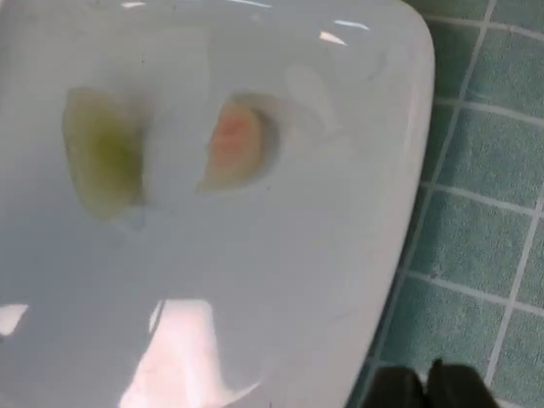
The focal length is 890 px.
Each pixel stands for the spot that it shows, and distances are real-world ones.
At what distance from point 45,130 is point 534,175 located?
240mm

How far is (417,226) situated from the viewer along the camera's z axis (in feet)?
1.235

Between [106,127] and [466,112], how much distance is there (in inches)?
6.73

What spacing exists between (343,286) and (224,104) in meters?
0.108

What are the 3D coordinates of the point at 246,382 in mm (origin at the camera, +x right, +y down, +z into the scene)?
(-10, 75, 381)

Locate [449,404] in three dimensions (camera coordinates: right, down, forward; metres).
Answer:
(0.020, 0.023, 0.100)

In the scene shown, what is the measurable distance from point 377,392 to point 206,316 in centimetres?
29.7

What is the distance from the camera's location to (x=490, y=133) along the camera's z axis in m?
0.377

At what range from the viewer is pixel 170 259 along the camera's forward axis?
41.3 centimetres

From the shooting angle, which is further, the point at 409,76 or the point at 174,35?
the point at 174,35

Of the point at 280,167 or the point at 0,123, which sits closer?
the point at 280,167

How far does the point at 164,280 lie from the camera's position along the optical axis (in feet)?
1.347

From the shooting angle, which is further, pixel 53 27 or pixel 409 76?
pixel 53 27

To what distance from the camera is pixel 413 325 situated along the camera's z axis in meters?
0.365

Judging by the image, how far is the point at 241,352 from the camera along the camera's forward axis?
0.386 meters

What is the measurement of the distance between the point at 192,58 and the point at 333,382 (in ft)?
0.579

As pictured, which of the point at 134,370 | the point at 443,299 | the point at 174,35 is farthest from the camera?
the point at 174,35

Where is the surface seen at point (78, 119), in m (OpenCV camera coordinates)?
(-0.091, -0.041, 0.444)

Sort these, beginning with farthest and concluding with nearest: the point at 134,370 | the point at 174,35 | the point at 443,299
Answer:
the point at 174,35 → the point at 134,370 → the point at 443,299

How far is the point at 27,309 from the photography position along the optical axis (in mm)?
430

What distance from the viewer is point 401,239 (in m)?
0.361

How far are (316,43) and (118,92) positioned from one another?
0.338ft

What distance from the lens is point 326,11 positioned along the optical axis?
1.343ft
